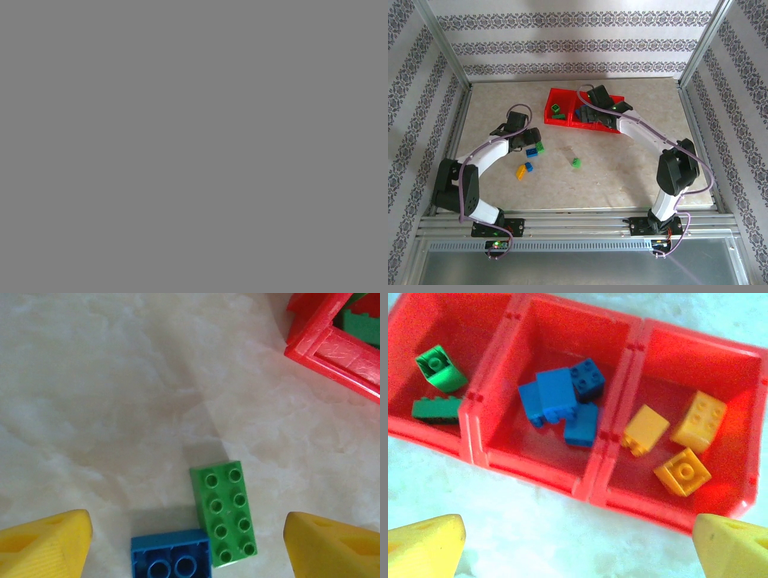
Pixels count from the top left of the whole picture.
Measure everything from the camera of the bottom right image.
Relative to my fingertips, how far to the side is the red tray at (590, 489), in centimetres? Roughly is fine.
right: 1

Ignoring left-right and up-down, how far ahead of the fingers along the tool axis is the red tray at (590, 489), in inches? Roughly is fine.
4

